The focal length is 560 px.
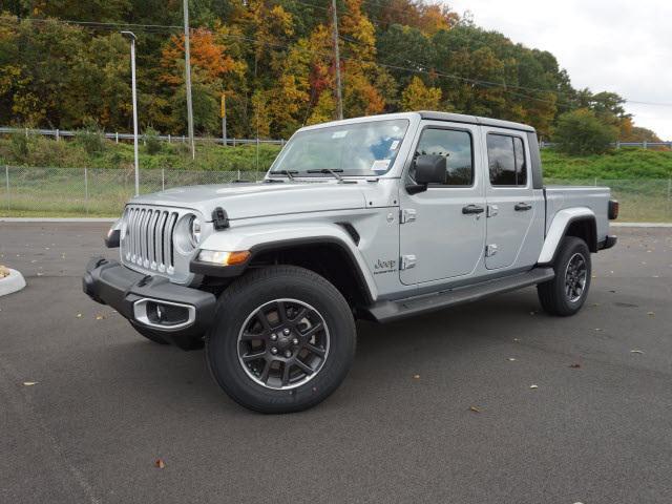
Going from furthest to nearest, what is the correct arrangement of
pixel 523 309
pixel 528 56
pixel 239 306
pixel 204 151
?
pixel 528 56 → pixel 204 151 → pixel 523 309 → pixel 239 306

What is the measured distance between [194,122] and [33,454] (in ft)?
147

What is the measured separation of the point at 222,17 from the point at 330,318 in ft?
190

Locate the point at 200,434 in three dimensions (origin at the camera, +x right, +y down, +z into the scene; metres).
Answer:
(-0.80, 1.08, 3.31)

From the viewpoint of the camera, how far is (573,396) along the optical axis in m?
3.90

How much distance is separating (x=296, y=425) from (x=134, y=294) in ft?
4.16

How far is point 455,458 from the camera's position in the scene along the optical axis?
3.02 meters

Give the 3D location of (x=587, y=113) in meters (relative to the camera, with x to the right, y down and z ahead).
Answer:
(23.38, -12.84, 52.03)

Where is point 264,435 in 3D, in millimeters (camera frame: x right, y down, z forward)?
(-423, 1076, 3287)

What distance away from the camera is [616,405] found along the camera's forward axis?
374 centimetres

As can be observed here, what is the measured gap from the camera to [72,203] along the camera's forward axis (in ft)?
70.8

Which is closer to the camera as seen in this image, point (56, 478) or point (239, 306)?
point (56, 478)

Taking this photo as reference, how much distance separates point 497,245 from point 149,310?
3089 mm

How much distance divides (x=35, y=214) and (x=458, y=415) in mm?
20346

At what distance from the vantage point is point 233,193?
11.8 feet

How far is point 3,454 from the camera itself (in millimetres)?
3035

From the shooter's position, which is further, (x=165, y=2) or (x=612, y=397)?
(x=165, y=2)

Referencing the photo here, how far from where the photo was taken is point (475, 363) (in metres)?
4.61

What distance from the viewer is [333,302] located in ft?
11.7

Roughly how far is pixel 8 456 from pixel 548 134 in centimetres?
7756

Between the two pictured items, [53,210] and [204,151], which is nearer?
[53,210]

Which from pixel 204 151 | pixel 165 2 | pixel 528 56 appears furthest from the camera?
pixel 528 56

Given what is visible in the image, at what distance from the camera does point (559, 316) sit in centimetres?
618
